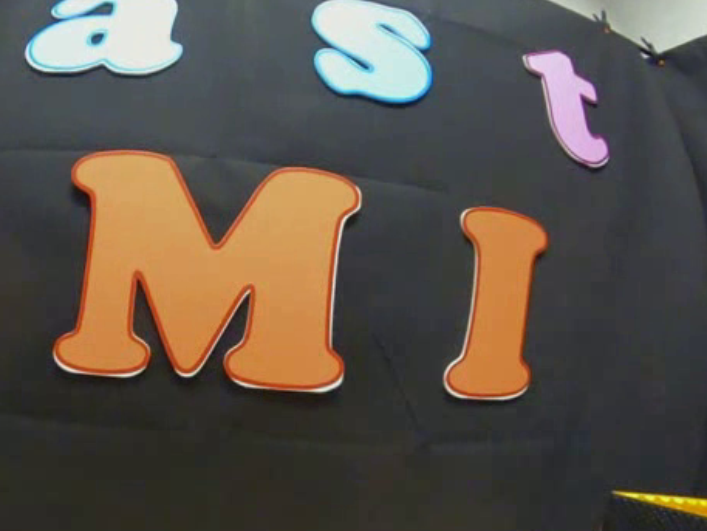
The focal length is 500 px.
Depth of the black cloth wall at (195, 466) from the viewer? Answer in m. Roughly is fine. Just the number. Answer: 0.58
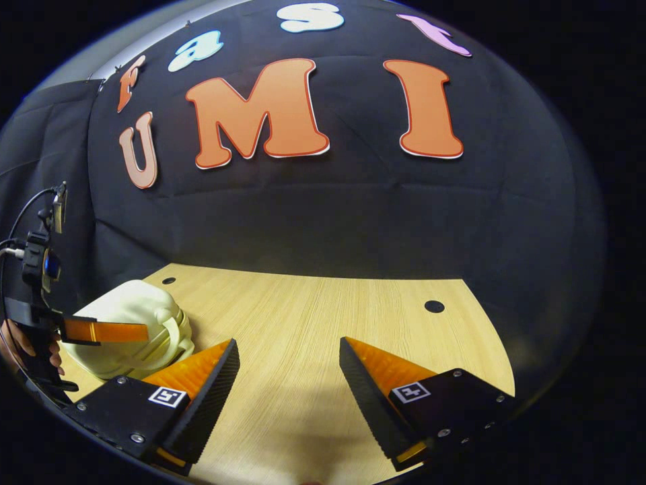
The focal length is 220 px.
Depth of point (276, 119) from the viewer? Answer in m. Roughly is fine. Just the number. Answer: 0.40
